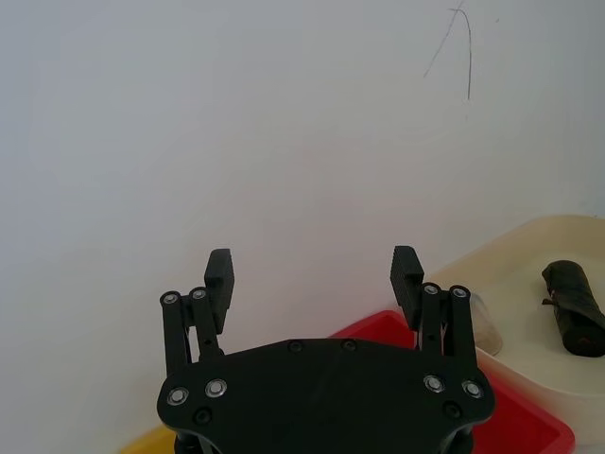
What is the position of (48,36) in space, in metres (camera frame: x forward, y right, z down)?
(0.283, -0.194, -0.148)

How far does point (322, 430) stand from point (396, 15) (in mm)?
457

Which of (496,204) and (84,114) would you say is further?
(496,204)

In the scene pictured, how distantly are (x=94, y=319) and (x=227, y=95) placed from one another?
9.40 inches

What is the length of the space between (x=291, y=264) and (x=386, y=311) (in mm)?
162

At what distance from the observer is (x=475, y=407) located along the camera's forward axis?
100 millimetres

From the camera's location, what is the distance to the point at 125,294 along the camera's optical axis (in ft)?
1.105

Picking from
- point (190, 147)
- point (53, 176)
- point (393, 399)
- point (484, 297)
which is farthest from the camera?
point (484, 297)

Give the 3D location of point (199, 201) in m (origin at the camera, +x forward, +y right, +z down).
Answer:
(0.361, -0.098, -0.026)

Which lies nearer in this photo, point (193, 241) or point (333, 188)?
point (193, 241)

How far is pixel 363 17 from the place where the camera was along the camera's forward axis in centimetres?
40.8

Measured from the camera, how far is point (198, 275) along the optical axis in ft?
1.215

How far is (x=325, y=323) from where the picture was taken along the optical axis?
461mm

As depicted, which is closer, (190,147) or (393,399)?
(393,399)

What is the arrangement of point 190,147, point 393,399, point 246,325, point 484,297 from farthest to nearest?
1. point 484,297
2. point 246,325
3. point 190,147
4. point 393,399

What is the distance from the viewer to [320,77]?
0.403 metres

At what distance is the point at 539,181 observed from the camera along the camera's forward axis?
2.111 ft

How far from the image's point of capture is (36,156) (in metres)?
0.289

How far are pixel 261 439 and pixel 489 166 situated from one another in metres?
0.583

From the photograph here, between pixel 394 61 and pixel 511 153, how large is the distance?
10.96 inches

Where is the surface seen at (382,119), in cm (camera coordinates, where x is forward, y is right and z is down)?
(45.4, 9.9, -13.3)

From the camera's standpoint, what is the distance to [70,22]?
0.288 m

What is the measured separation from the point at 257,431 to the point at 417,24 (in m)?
0.480
